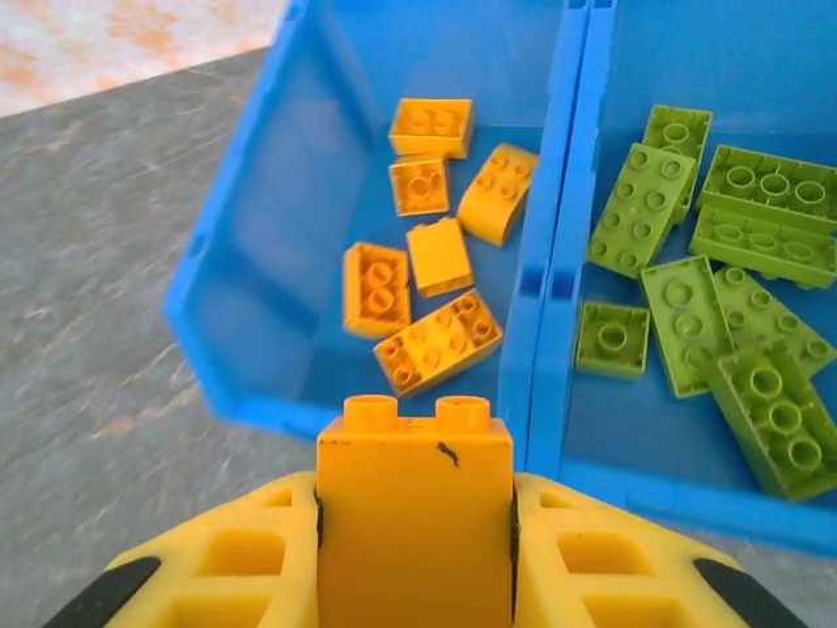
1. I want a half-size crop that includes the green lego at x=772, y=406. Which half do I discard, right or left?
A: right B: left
B
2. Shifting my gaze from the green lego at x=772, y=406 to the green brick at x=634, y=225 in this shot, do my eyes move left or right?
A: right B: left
B
